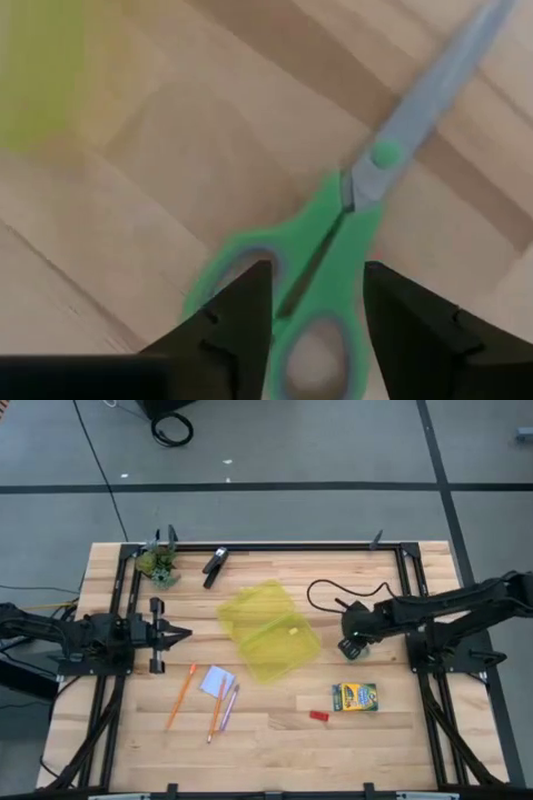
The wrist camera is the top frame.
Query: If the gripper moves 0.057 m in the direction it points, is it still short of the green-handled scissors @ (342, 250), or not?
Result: no
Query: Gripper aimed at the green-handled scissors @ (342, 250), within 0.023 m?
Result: yes
